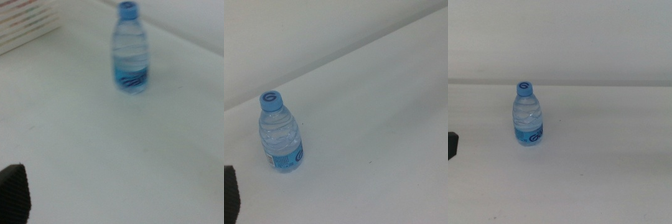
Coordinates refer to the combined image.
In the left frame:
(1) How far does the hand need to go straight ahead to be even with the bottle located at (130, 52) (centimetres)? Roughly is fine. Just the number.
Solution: 37
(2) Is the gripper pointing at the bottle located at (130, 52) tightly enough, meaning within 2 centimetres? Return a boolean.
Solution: True
